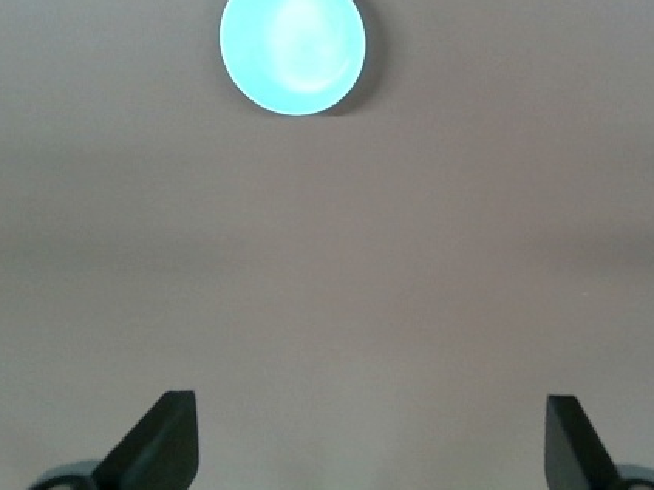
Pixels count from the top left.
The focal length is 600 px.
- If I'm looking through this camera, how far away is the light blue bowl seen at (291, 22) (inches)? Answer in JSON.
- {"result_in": 20.5}
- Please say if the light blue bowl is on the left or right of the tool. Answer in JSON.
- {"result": "left"}
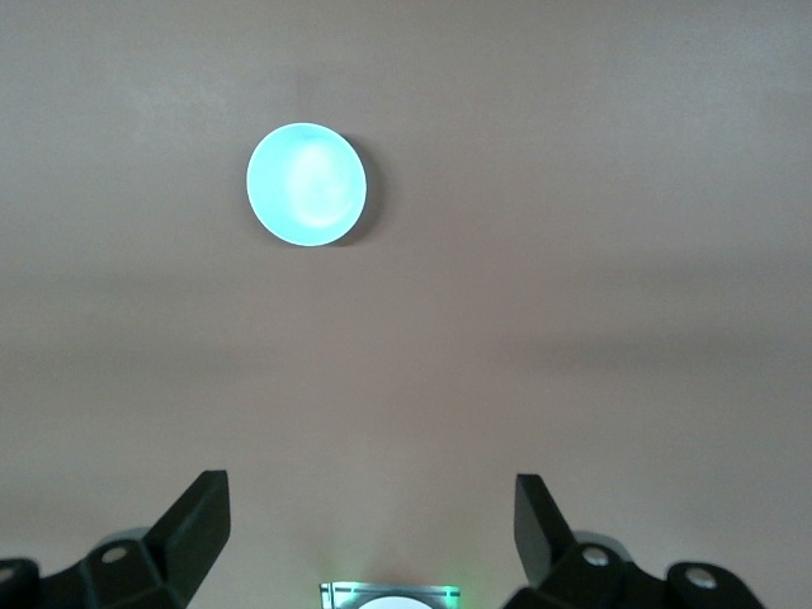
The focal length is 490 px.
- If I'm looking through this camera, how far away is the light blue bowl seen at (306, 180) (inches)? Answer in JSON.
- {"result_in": 20.7}
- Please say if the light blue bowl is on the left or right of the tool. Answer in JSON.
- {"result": "left"}
